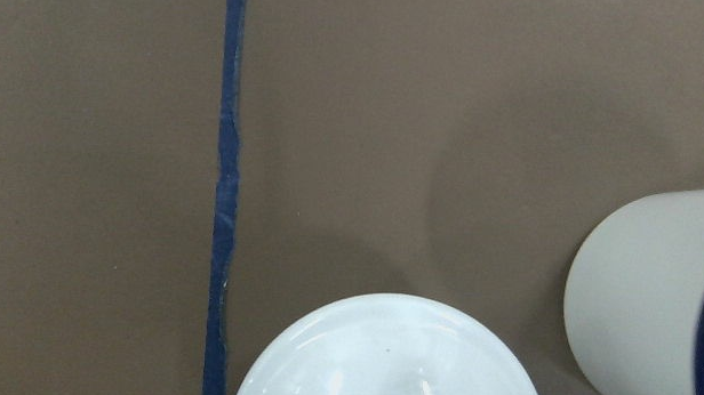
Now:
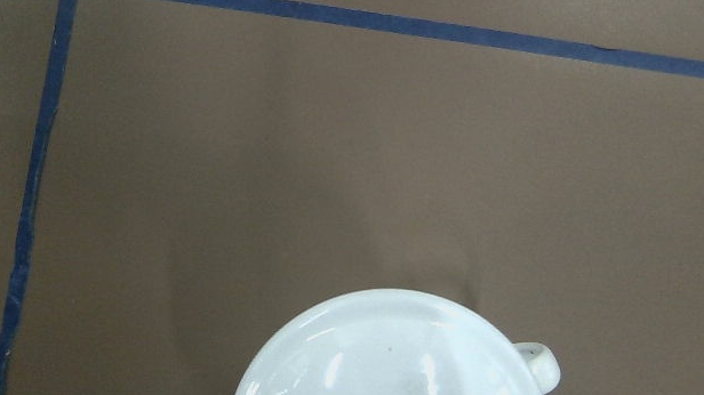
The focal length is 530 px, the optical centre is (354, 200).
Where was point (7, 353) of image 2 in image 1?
[223, 284]
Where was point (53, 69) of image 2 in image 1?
out of view
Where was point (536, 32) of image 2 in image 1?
out of view
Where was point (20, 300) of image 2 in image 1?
[232, 219]
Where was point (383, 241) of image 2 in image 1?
[670, 108]
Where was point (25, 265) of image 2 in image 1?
[234, 173]
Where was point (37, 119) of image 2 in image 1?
out of view
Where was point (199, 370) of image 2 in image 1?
[463, 284]
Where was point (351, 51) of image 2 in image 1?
out of view
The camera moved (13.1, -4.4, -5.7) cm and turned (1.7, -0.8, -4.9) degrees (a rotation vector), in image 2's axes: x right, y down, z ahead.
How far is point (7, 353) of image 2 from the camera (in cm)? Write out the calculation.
Same point in image 1: (223, 284)
Lens distortion: small
With the camera's turn undone = (223, 284) rotated by (-1.7, 0.8, 4.9) degrees = (223, 289)
Disparity in x = 223 - 7 = 216 px
Pixels from centre = 223 - 354 = -131 px
Depth = (focal length * move right - pixels from centre * move ahead) / disparity = (530 * 13.1 - (-131) * (-5.7)) / 216 = (6943 - 746.7) / 216 = 6196.3 / 216 = 28.7 cm
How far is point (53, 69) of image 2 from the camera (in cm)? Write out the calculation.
Same point in image 1: out of view, so can't triangulate
Depth by eye ~ 29.4 cm
